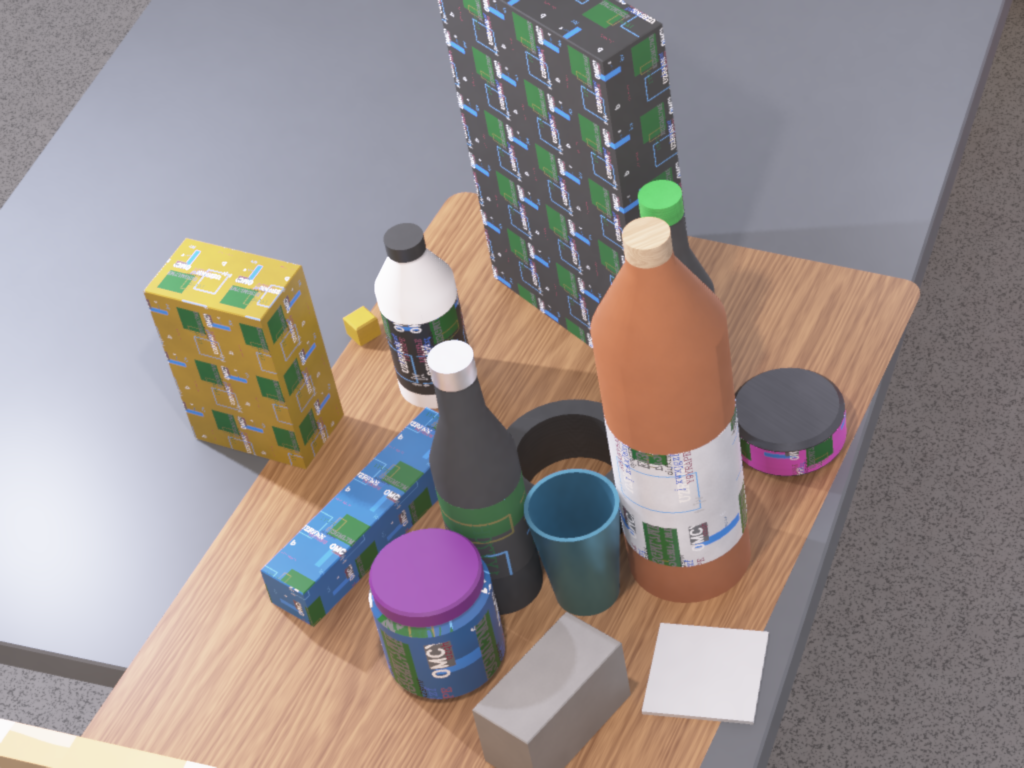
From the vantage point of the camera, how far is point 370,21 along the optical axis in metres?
2.127

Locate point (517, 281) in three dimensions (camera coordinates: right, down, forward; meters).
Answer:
(0.004, -0.083, 1.819)

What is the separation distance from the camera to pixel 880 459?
2499 mm

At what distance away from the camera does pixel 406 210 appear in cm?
192.8

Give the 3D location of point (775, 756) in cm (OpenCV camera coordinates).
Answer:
(26.2, 37.1, 224.6)

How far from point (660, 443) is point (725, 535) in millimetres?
115

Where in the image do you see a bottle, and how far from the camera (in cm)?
(416, 309), 168.1 cm

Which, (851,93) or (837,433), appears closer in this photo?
(837,433)

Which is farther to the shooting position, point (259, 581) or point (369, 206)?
point (369, 206)

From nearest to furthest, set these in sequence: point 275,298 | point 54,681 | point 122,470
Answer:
point 275,298, point 122,470, point 54,681

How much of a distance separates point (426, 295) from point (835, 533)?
0.348m

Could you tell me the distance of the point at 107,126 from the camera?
2071 millimetres

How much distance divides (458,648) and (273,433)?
0.282 m

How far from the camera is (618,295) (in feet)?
4.665

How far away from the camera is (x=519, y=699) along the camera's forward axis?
4.840 feet

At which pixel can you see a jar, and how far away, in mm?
(436, 613), 1492 mm

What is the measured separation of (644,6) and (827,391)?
56.1 centimetres

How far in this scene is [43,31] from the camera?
10.868 ft

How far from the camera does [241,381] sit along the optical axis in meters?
1.683
